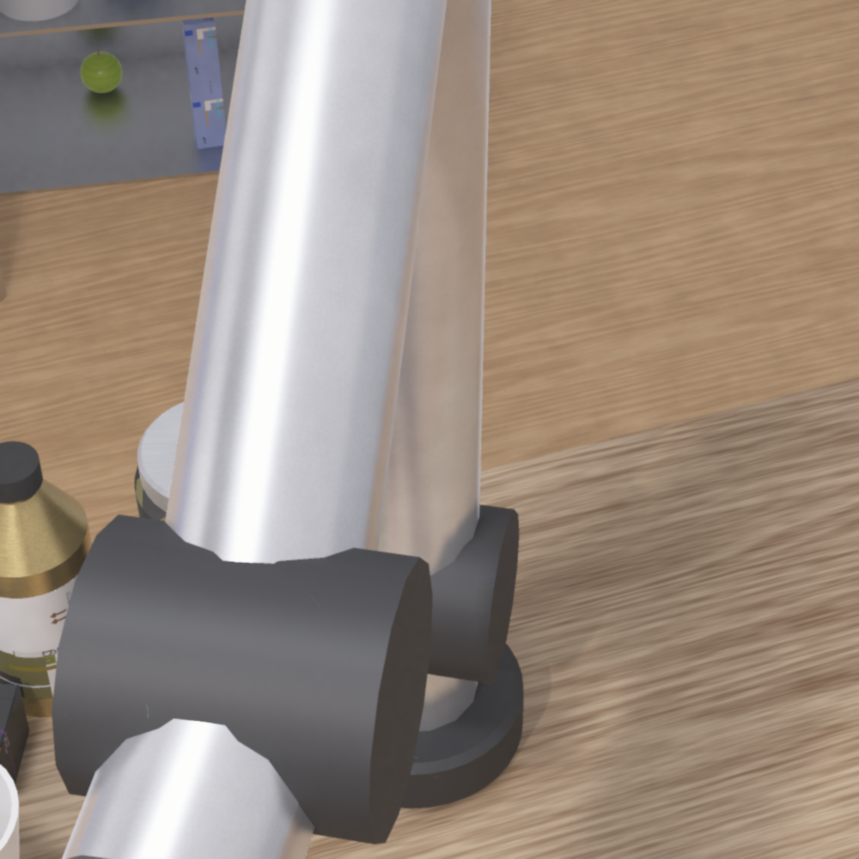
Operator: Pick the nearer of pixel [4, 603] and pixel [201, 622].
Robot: Pixel [201, 622].
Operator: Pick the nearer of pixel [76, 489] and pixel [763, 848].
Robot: Pixel [763, 848].
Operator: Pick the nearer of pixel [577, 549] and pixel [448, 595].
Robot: Pixel [448, 595].
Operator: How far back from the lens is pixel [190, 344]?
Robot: 2737 mm.
